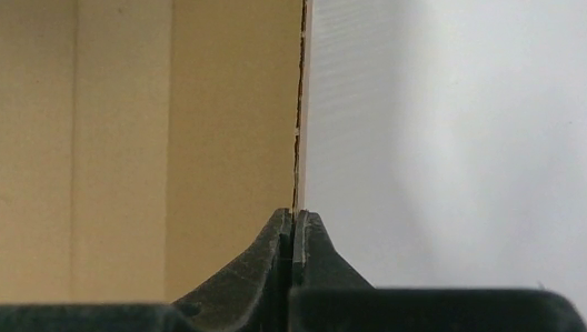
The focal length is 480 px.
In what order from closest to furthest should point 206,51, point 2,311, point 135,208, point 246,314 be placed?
1. point 2,311
2. point 246,314
3. point 206,51
4. point 135,208

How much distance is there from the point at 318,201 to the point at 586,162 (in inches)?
6.44

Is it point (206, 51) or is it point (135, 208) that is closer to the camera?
point (206, 51)

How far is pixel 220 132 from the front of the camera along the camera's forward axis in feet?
0.728

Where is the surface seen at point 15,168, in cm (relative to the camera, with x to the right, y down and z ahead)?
(-13.8, 0.1, 24.4)

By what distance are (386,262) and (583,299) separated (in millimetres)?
128

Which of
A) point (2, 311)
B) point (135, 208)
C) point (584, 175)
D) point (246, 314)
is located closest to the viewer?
point (2, 311)

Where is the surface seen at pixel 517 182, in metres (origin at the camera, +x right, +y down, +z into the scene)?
(0.131, 0.010, 0.275)

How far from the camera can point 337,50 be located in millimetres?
259

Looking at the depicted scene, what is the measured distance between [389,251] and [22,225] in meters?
0.191

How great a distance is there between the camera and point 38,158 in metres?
0.245

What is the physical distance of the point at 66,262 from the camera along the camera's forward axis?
0.817ft

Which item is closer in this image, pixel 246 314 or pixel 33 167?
pixel 246 314

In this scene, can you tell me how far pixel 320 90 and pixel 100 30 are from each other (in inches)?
4.56

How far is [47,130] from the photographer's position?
0.806 ft

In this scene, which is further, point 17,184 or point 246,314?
point 17,184

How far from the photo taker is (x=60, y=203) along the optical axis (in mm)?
248

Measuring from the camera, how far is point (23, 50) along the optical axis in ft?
0.796

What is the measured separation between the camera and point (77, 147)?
24.7cm

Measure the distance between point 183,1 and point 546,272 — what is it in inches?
10.03

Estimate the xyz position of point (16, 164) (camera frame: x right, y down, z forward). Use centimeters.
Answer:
(-13.7, -0.1, 24.4)

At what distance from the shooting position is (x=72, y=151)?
24.7 centimetres

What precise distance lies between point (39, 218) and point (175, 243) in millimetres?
68
